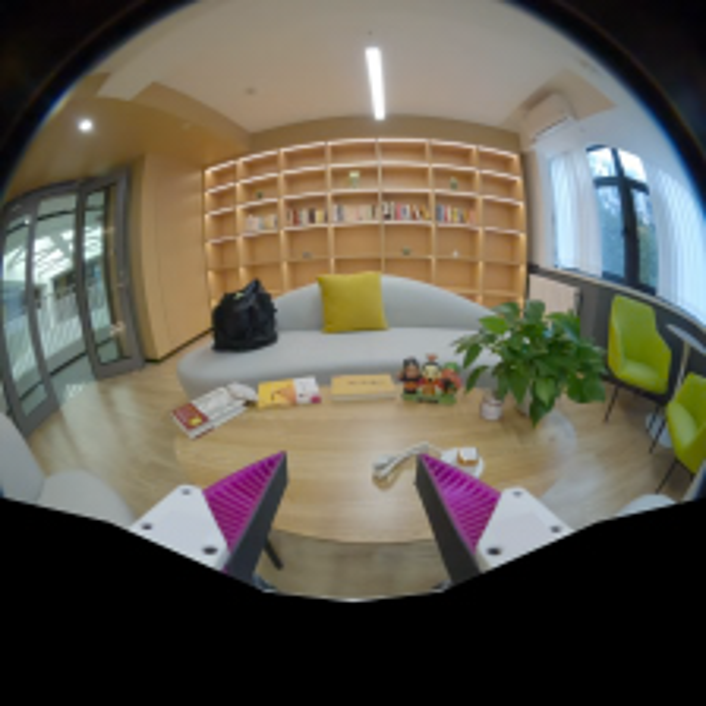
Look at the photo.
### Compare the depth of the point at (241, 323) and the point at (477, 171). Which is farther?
The point at (477, 171) sits farther back.

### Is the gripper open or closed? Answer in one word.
Open

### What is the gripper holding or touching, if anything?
Nothing

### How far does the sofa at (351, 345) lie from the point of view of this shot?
It's roughly 1.43m from the lens.

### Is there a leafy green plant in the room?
Yes, there is a leafy green plant in the room.

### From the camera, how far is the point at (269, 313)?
Somewhere near 1.47m.

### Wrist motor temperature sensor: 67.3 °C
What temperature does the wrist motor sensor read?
67.3 °C

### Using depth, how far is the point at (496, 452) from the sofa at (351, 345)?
That's roughly 0.96m.

